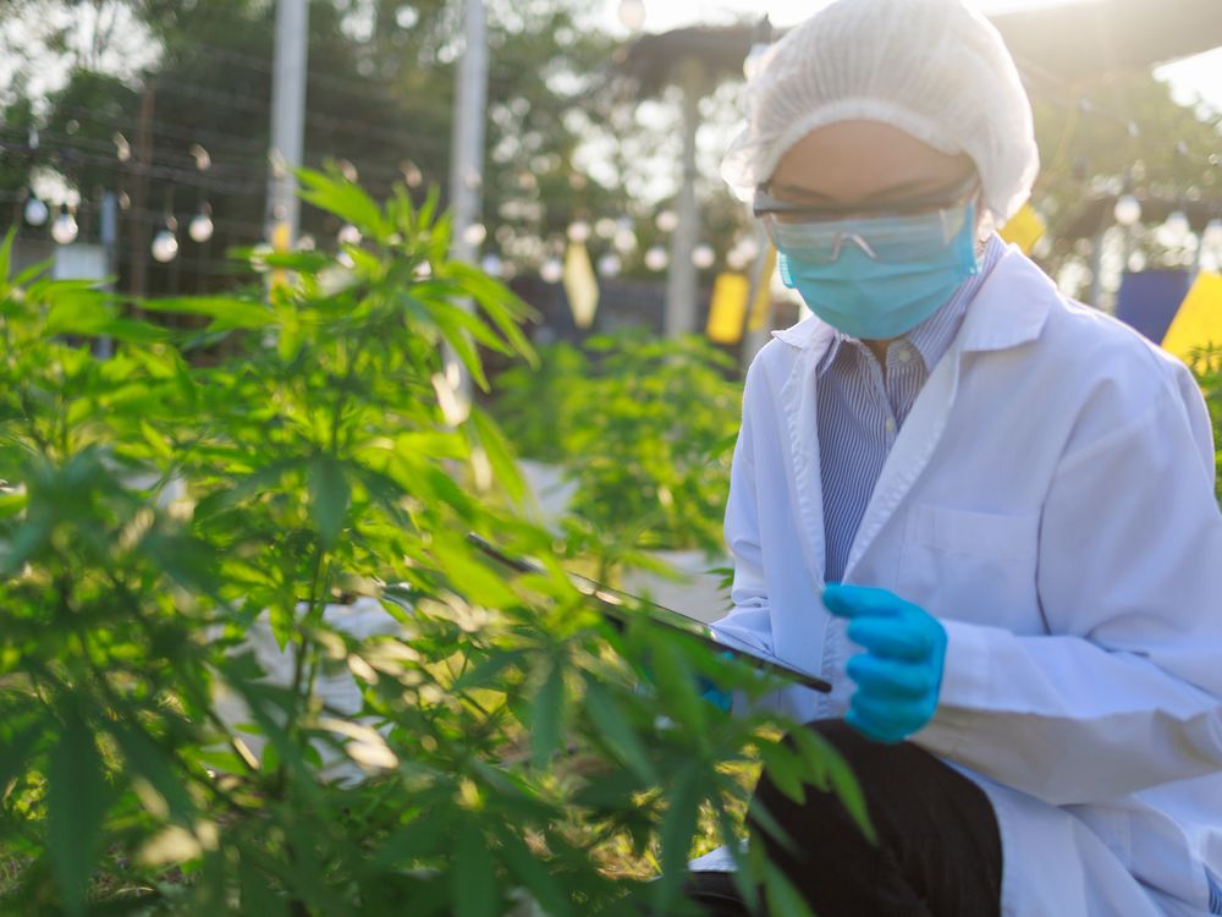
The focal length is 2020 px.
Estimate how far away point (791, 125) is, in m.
1.411
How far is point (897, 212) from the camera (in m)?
1.377
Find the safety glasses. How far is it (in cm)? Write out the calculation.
Location: (868, 226)
Endpoints: (768, 231), (973, 212)
Apparent size = sqrt((973 - 768)^2 + (231 - 212)^2) = 206 px
Physical size ≈ 14.2 cm
Distance = focal length * physical size / apparent size = 2020 * 14.2 / 206 = 139.2 cm
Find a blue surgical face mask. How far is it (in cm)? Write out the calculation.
Location: (878, 268)
Endpoints: (782, 278), (975, 258)
Apparent size = sqrt((975 - 782)^2 + (278 - 258)^2) = 194 px
Physical size ≈ 13.5 cm
Distance = focal length * physical size / apparent size = 2020 * 13.5 / 194 = 140.6 cm
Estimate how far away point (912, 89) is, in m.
1.367
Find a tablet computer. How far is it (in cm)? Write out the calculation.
Location: (660, 618)
Endpoints: (467, 539), (831, 688)
Apparent size = sqrt((831 - 467)^2 + (688 - 539)^2) = 393 px
Physical size ≈ 21.4 cm
Distance = focal length * physical size / apparent size = 2020 * 21.4 / 393 = 110.0 cm
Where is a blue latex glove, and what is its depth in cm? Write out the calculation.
Location: (890, 660)
Endpoints: (873, 589), (907, 736)
Apparent size = sqrt((907 - 873)^2 + (736 - 589)^2) = 151 px
Physical size ≈ 9.1 cm
Distance = focal length * physical size / apparent size = 2020 * 9.1 / 151 = 121.7 cm
